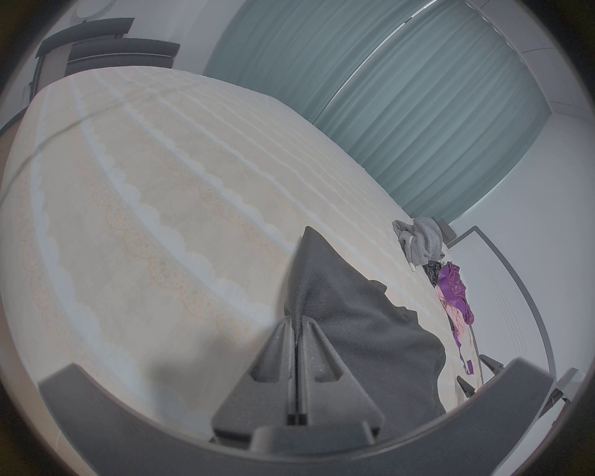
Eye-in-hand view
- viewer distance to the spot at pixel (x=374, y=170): 1.344 meters
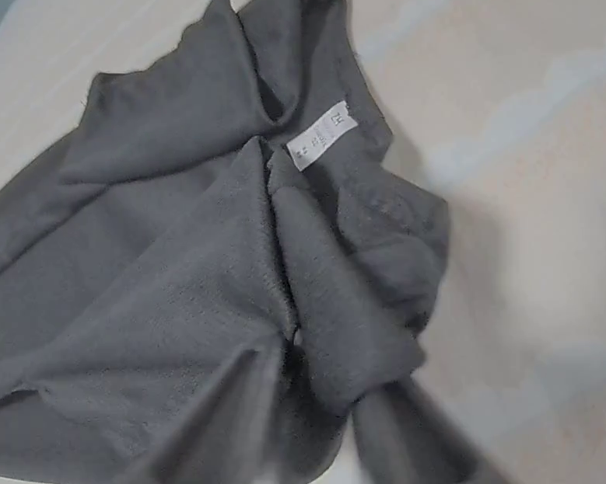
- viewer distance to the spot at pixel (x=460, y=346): 0.116 meters
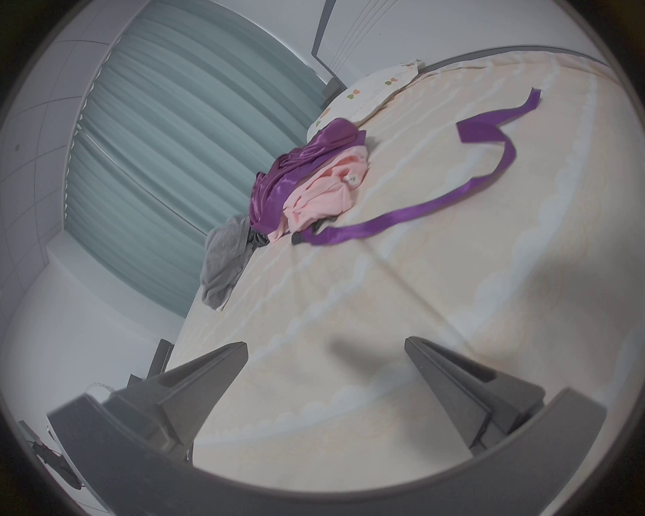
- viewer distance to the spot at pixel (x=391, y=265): 0.117 meters
